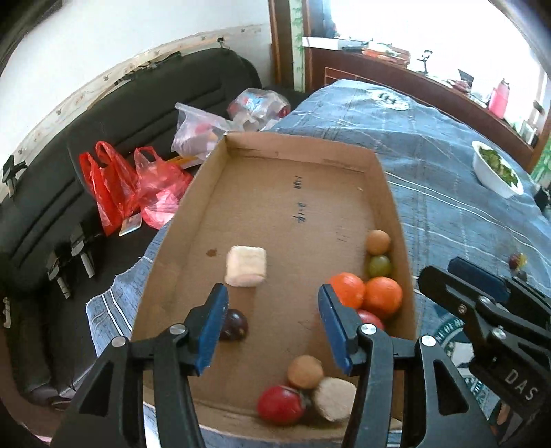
Question: Report the depth value at point (157,268).
Options: 15.1 cm | 9.7 cm
Answer: 15.1 cm

Question: Which is further off, point (405,255) or point (137,248)?
Options: point (137,248) | point (405,255)
Answer: point (137,248)

Question: Quick one: depth of point (375,218)?
Options: 14.3 cm | 21.7 cm
Answer: 21.7 cm

Question: distance camera point (166,244)
Options: 3.3 cm | 5.6 cm | 9.5 cm | 16.2 cm
Answer: 16.2 cm

Question: Please report the distance between the lens and point (131,319).
Options: 6.0 cm | 15.5 cm | 9.7 cm
Answer: 15.5 cm

Question: What's the depth to point (255,327)?
Options: 28.8 cm | 4.6 cm | 15.6 cm | 8.5 cm
Answer: 15.6 cm

Question: Work out how far point (405,255) is from point (375,218).
Options: 6.8 cm | 3.8 cm
Answer: 6.8 cm

